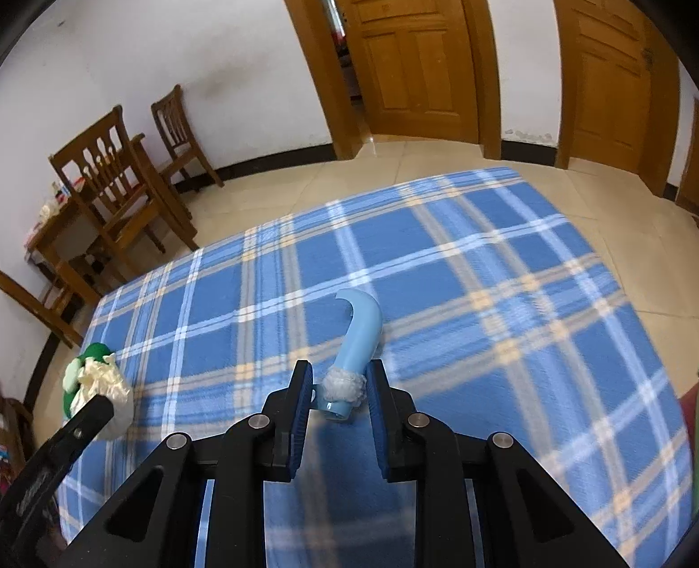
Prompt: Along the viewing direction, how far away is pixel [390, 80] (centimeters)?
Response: around 138.6cm

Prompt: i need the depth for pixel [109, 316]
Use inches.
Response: around 9.8in

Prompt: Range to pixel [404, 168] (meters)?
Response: around 1.371m

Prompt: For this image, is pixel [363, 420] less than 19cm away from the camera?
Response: yes

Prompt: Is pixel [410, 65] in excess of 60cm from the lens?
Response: yes

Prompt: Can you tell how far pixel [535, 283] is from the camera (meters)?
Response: around 0.149m

